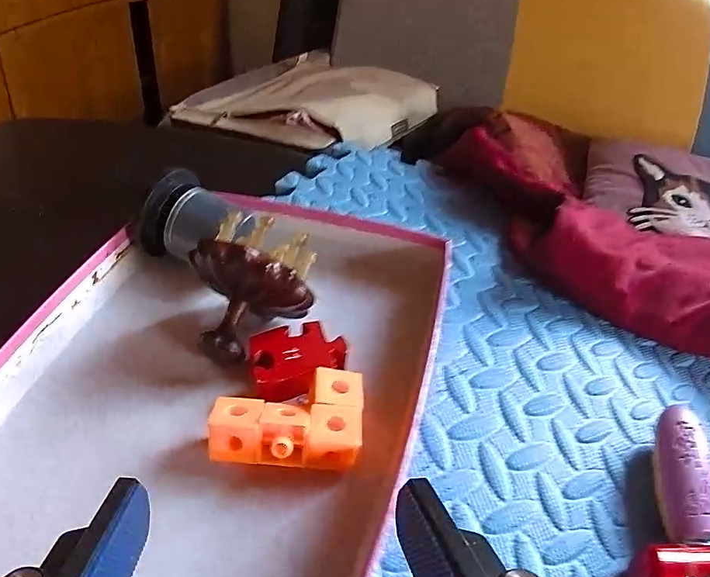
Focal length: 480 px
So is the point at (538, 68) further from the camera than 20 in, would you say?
Yes.
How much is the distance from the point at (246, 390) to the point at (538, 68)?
Around 84.6 cm.
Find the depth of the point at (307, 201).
Around 36.5 cm.
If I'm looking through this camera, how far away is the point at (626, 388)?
Around 24.7 cm.
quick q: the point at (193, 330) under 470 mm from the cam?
Yes.
